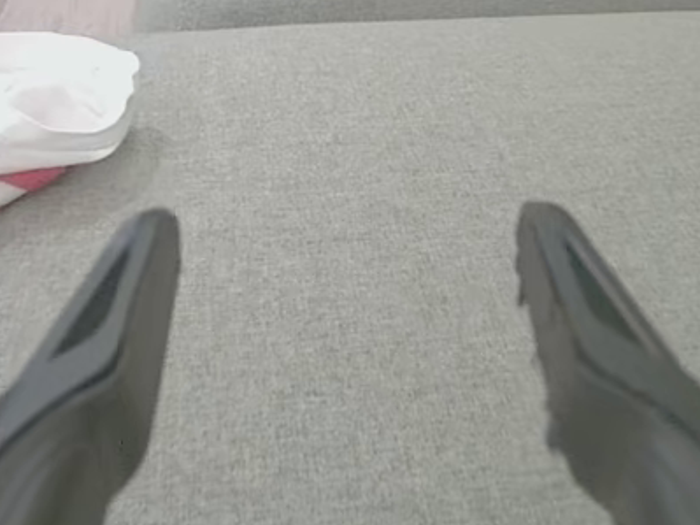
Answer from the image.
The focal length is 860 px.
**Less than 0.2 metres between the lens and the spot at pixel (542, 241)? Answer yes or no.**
yes

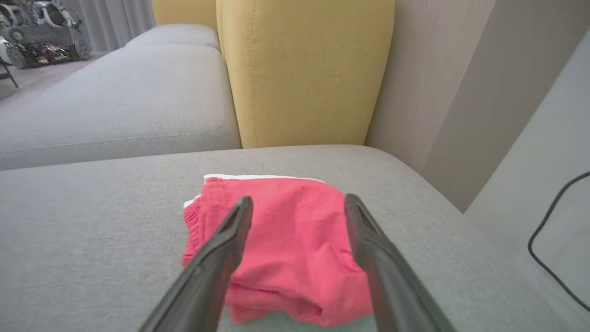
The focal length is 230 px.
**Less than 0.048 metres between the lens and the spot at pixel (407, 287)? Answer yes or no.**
no

